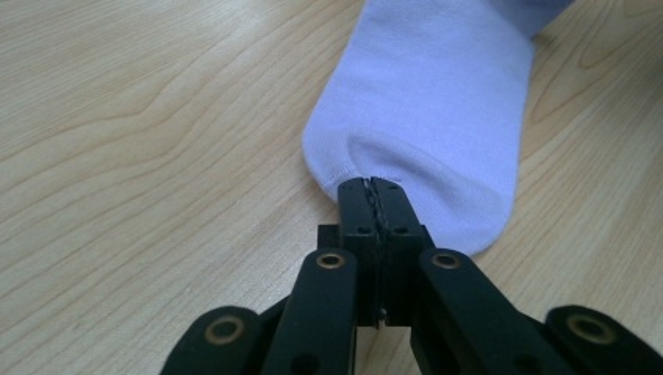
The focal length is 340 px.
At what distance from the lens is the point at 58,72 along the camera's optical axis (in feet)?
0.477

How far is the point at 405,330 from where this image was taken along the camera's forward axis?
0.103 m

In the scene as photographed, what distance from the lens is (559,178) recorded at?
13.4 cm

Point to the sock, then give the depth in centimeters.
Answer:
[438, 117], 13.0 centimeters

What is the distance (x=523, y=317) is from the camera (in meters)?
0.054

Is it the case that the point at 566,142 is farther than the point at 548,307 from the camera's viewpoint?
Yes

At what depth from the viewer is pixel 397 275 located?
0.075 m

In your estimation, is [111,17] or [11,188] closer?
[11,188]

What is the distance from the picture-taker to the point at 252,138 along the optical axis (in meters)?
0.135

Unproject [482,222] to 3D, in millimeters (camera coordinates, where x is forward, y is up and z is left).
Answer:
(102, -10, -45)

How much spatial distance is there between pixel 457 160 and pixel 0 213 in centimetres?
15.8

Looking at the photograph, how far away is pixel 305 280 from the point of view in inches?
2.53

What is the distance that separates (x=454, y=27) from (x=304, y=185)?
11.0 centimetres

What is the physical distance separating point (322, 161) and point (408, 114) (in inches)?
1.64

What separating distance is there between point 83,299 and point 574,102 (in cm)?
20.7

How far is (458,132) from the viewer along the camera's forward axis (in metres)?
0.127

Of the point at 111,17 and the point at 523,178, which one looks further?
the point at 111,17

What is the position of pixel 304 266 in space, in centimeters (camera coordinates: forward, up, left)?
(6.8, -1.6, 0.6)
